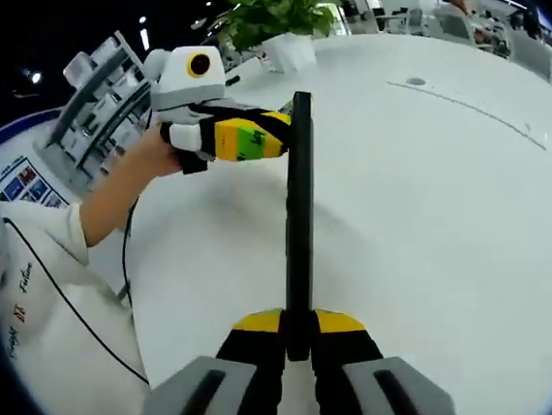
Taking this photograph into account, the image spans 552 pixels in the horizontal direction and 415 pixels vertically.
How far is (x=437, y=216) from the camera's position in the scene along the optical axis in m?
0.123

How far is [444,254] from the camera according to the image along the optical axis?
10.5cm

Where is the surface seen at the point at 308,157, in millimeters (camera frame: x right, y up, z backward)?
(16, 26, -101)

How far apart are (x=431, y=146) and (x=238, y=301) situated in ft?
0.799

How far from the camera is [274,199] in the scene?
21.6 cm

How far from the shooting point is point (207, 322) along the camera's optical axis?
0.163 meters

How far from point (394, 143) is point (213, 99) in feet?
0.655

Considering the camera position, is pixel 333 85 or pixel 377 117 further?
pixel 333 85

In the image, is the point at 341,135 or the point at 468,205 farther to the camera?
the point at 341,135

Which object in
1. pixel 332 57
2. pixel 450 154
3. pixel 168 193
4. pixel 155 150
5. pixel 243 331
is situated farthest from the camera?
pixel 332 57

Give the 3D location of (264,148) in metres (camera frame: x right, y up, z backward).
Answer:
(-0.007, 0.035, -0.119)

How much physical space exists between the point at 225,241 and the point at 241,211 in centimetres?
3.9

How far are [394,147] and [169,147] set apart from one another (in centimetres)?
24.5

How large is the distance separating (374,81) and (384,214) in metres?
0.290

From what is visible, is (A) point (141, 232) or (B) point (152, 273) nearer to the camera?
(B) point (152, 273)

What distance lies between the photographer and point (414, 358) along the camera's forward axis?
0.253ft

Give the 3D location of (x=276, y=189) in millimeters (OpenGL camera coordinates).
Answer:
(1, 20, -223)

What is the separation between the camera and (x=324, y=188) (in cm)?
19.3

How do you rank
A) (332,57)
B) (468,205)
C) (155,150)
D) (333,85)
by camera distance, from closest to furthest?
(468,205)
(155,150)
(333,85)
(332,57)

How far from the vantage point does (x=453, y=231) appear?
0.109m

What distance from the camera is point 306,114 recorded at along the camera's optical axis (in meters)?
0.100

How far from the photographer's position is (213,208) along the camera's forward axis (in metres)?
0.260
